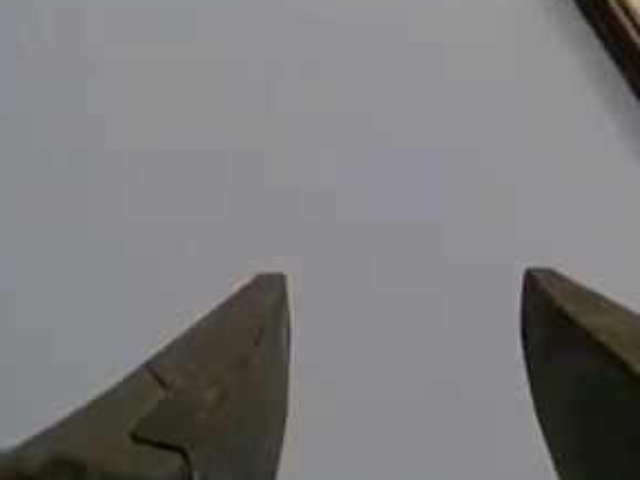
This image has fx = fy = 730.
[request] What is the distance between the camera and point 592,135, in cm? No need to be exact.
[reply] 37 cm
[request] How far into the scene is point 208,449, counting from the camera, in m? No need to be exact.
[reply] 0.07 m
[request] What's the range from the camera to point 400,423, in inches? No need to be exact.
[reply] 10 in
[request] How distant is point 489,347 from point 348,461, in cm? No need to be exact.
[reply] 8 cm
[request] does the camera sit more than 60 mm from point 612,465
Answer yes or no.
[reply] Yes
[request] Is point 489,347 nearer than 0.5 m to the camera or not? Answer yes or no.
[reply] Yes
